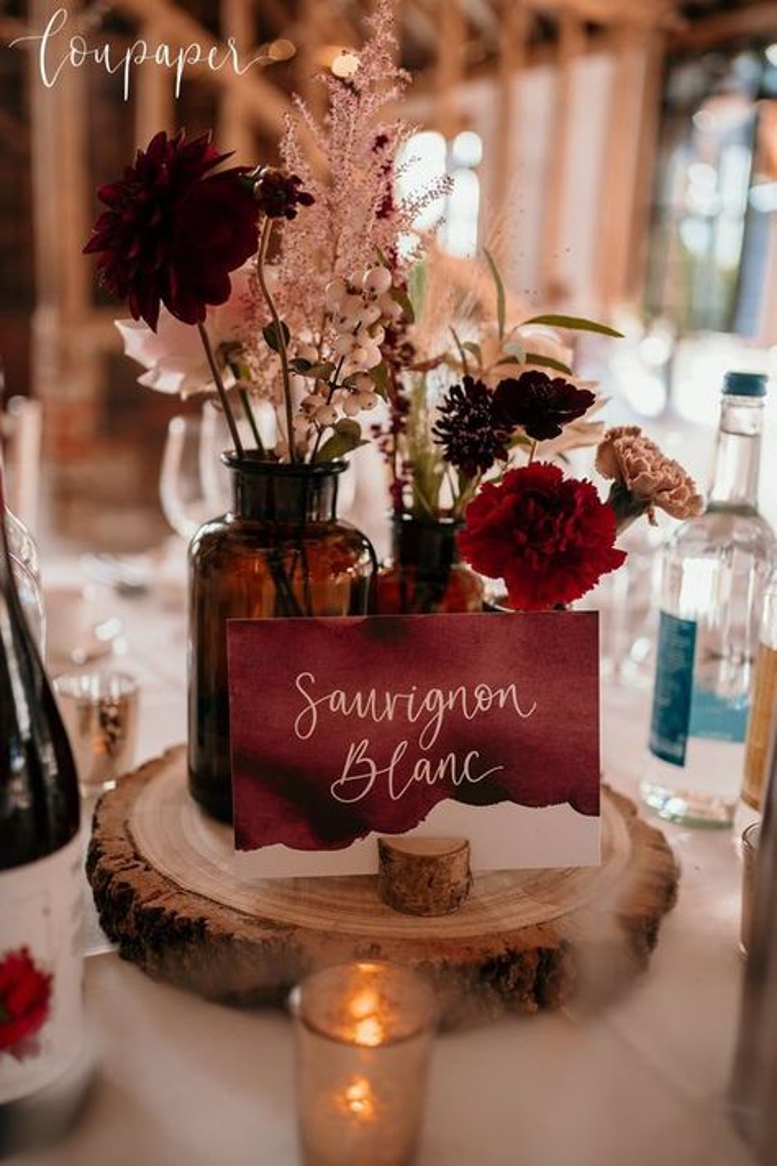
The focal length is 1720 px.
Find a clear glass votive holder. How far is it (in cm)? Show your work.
Pixel: (748, 881)
Edges: (745, 953), (754, 822)
Apparent size = √((754 - 745)² + (953 - 822)²) = 131 px
Actual size ≈ 5.4 cm
Distance from the camera = focal length × actual size / apparent size = 1720 × 5.4 / 131 = 70.9 cm
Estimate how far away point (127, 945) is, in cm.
68.9
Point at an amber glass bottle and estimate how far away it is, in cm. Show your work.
Pixel: (261, 586)
Edges: (192, 792), (313, 464)
Apparent size = √((313 - 192)² + (792 - 464)²) = 350 px
Actual size ≈ 15.0 cm
Distance from the camera = focal length × actual size / apparent size = 1720 × 15.0 / 350 = 73.7 cm
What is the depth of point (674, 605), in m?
0.843
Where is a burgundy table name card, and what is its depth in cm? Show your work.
Pixel: (415, 737)
Edges: (231, 743), (595, 733)
Apparent size = √((595 - 231)² + (743 - 733)²) = 364 px
Actual size ≈ 15.0 cm
Distance from the camera = focal length × actual size / apparent size = 1720 × 15.0 / 364 = 70.9 cm
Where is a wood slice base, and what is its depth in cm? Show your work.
Pixel: (348, 914)
Edges: (92, 889), (653, 938)
Apparent size = √((653 - 92)² + (938 - 889)²) = 563 px
Actual size ≈ 22.6 cm
Distance from the camera = focal length × actual size / apparent size = 1720 × 22.6 / 563 = 69.0 cm
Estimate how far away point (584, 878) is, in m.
0.733
